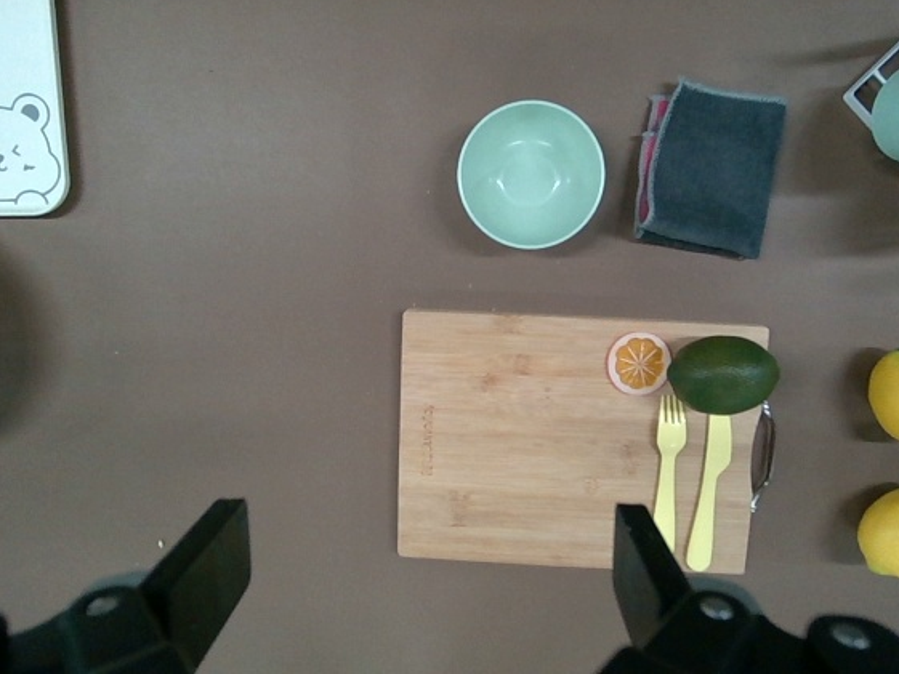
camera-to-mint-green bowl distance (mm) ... 547
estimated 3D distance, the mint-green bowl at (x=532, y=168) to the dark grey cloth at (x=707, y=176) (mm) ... 151
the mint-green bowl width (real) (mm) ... 124
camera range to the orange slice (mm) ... 556
